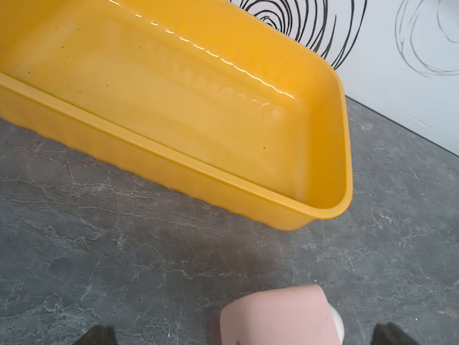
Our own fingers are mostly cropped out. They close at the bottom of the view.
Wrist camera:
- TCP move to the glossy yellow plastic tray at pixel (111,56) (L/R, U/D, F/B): Left: 151 mm, up: 61 mm and forward: 281 mm
